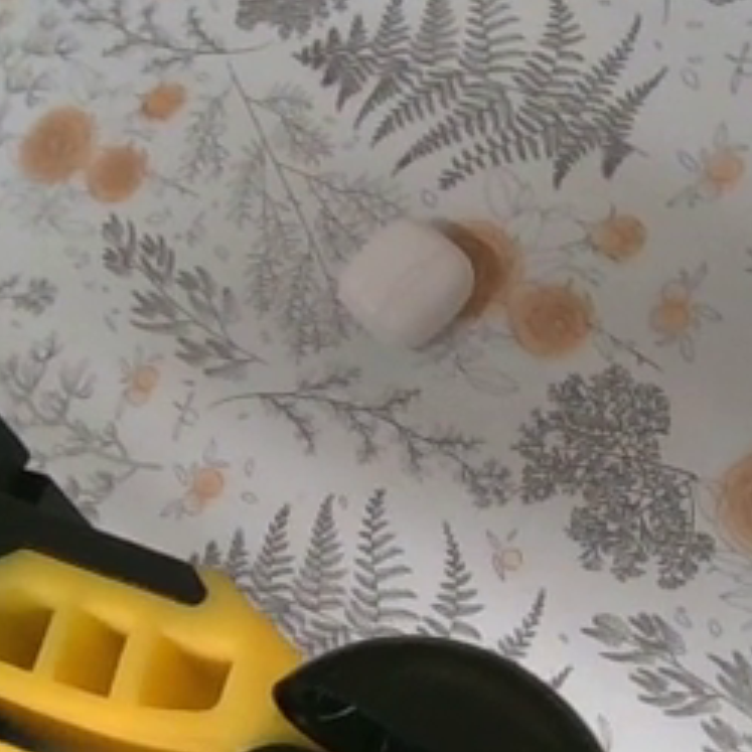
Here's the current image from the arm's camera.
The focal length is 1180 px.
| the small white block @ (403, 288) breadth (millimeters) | 44 |
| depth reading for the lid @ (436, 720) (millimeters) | 134 |
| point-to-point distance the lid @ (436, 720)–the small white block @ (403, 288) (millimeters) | 320 |
